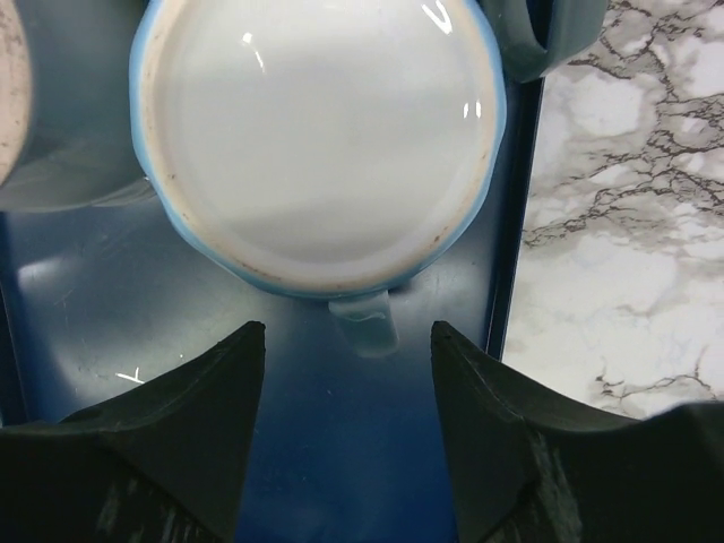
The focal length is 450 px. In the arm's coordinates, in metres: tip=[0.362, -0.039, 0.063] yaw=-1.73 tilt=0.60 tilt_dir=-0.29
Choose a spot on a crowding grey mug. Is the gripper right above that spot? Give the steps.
Crowding grey mug: at (45, 125)
Going straight down, the gripper lands at: (341, 289)
Gap right in the picture ≈ -0.058 m
Gap up in the picture ≈ 0.065 m
Picture right, in the arm's axes = (cos(yaw), sin(yaw)) = (cos(-1.73), sin(-1.73)) = (-0.159, -0.987)
Picture up, in the arm's axes = (-sin(yaw), cos(yaw)) = (0.987, -0.159)
Move = gap right × picture right + gap up × picture up = -0.058 × (-0.159, -0.987) + 0.065 × (0.987, -0.159) = (0.073, 0.047) m
Target = tip + move = (0.362, -0.039) + (0.073, 0.047) = (0.435, 0.008) m
Length of the move = √(0.073² + 0.047²) = 0.087 m
Lined up (within 0.02 m)? 0.087 ≥ 0.02, so no
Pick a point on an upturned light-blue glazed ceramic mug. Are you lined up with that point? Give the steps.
Upturned light-blue glazed ceramic mug: at (322, 136)
Going straight down, the gripper lands at: (341, 289)
Gap right in the picture ≈ -0.005 m
Gap up in the picture ≈ 0.062 m
Picture right, in the arm's axes = (cos(yaw), sin(yaw)) = (cos(-1.73), sin(-1.73)) = (-0.159, -0.987)
Picture up, in the arm's axes = (-sin(yaw), cos(yaw)) = (0.987, -0.159)
Move = gap right × picture right + gap up × picture up = -0.005 × (-0.159, -0.987) + 0.062 × (0.987, -0.159) = (0.062, -0.005) m
Target = tip + move = (0.362, -0.039) + (0.062, -0.005) = (0.424, -0.044) m
Length of the move = √(0.062² + (-0.005)²) = 0.062 m
Lined up (within 0.02 m)? 0.062 ≥ 0.02, so no
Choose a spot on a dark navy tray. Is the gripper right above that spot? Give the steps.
Dark navy tray: at (283, 453)
Going straight down, the gripper lands at: (341, 289)
Gap right in the picture ≈ -0.030 m
Gap up in the picture ≈ -0.084 m
Picture right, in the arm's axes = (cos(yaw), sin(yaw)) = (cos(-1.73), sin(-1.73)) = (-0.159, -0.987)
Picture up, in the arm's axes = (-sin(yaw), cos(yaw)) = (0.987, -0.159)
Move = gap right × picture right + gap up × picture up = -0.030 × (-0.159, -0.987) + (-0.084) × (0.987, -0.159) = (-0.078, 0.043) m
Target = tip + move = (0.362, -0.039) + (-0.078, 0.043) = (0.284, 0.004) m
Length of the move = √((-0.078)² + 0.043²) = 0.089 m
Lined up (within 0.02 m)? 0.089 ≥ 0.02, so no
